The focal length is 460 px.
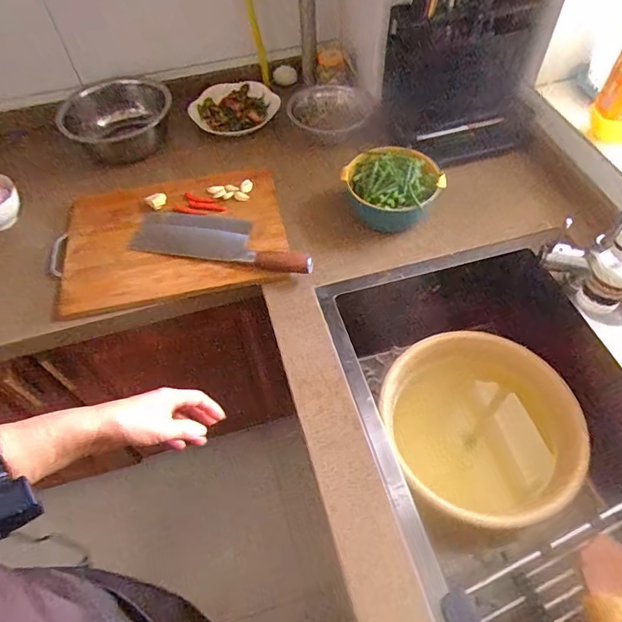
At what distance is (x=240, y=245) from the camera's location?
74.9 cm

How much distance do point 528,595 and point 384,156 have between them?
0.66m

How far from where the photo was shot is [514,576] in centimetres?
57.7

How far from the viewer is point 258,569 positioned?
119.4cm

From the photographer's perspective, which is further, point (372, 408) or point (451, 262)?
point (451, 262)

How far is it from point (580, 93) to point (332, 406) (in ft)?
2.51

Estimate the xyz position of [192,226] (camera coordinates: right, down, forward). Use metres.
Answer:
(-0.207, -0.148, 0.796)

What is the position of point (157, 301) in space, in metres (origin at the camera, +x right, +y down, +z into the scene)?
(-0.247, -0.015, 0.734)

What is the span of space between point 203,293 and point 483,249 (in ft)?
1.56

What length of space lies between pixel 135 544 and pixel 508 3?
1467 mm

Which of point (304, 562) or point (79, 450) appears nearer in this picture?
point (79, 450)

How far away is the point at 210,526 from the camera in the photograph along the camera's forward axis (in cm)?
126.1

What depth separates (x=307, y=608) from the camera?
1126mm

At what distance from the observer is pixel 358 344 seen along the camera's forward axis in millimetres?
855

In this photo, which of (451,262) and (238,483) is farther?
(238,483)

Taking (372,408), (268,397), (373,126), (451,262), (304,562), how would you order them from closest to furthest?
(372,408) → (451,262) → (373,126) → (268,397) → (304,562)

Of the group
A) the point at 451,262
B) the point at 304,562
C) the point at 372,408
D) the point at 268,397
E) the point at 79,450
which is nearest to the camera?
the point at 79,450

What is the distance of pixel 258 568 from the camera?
1.20 metres

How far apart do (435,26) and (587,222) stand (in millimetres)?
462

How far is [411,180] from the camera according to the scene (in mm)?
738

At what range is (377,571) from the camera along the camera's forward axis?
50.8 cm

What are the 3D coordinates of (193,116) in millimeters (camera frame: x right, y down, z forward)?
(-249, -413, 969)

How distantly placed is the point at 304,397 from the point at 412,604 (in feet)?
0.87
